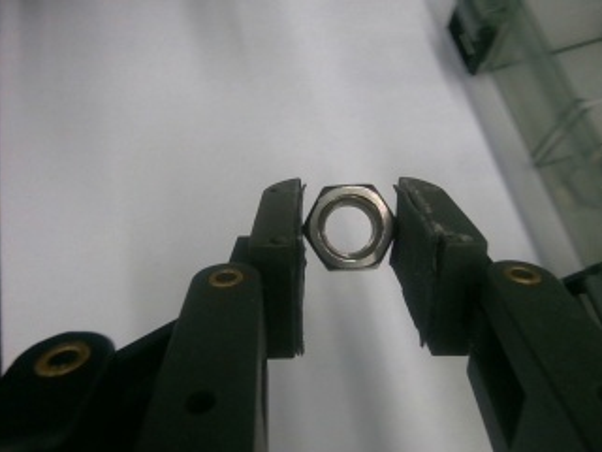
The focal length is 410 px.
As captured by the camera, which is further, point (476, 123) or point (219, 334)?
point (476, 123)

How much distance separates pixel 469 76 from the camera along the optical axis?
0.18 metres

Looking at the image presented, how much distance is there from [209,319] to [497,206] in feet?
0.43

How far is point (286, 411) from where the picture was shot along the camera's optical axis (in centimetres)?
14.4

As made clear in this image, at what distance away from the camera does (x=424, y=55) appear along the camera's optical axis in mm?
183

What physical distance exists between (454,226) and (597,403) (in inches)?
1.47

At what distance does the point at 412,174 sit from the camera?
0.17m

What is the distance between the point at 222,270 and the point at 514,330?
49 millimetres

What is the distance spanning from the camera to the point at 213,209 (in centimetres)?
17.4

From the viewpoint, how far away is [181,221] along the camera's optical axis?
0.17 metres

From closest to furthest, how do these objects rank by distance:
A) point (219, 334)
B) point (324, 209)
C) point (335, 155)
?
point (219, 334), point (324, 209), point (335, 155)

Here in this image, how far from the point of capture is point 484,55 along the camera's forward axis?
160mm

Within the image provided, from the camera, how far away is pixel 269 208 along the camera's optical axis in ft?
0.30

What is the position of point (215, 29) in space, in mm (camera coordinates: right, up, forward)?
(-43, 99, 206)

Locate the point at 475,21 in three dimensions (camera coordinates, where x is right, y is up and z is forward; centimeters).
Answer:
(6.7, 7.9, 15.4)

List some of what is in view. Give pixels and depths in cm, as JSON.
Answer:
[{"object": "silver hex nut", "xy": [352, 260], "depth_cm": 9.1}]

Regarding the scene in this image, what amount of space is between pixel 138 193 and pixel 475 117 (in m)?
0.15
